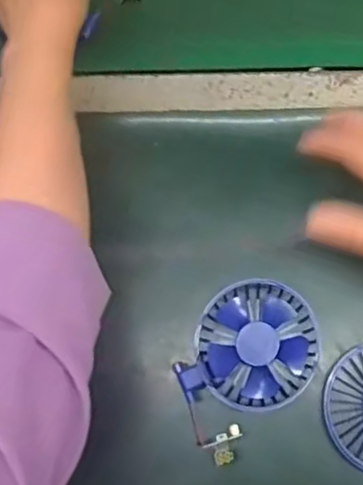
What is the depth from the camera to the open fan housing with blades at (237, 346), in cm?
42.6
